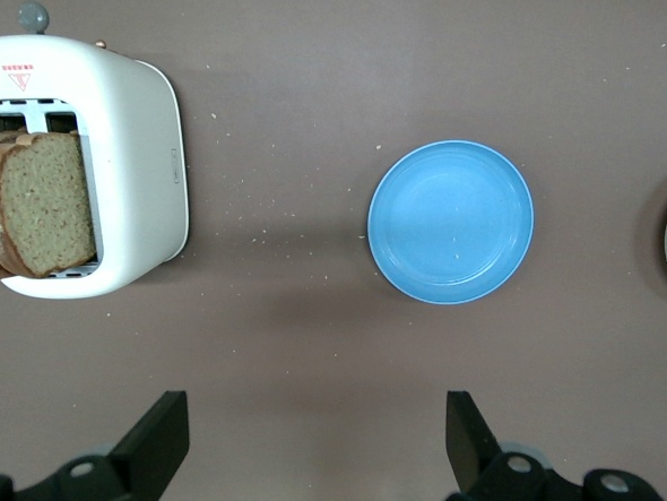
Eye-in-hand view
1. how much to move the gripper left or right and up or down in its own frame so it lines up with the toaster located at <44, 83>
Left: 23.1 cm, up: 16.6 cm
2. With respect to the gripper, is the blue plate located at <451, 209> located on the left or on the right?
Right
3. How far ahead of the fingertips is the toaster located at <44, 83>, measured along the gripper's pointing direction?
19.7 cm
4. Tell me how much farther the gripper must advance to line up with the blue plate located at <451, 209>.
37.6 cm
